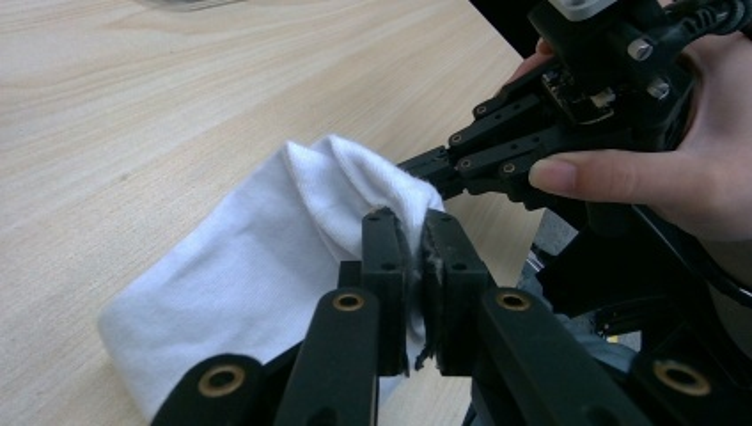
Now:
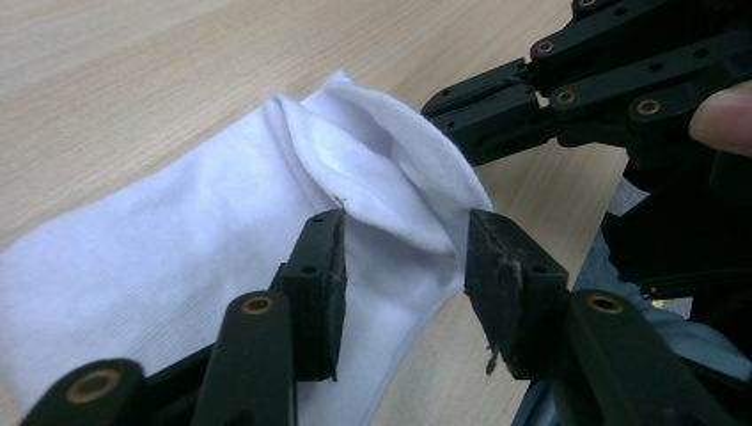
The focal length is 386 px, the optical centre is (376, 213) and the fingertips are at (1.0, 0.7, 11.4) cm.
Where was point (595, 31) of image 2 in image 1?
[485, 128]
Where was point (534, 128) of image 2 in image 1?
[451, 183]
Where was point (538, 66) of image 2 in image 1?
[453, 150]
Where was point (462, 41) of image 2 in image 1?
[406, 131]
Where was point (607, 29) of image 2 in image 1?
[492, 127]
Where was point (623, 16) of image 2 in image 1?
[500, 119]
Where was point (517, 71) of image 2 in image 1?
[440, 154]
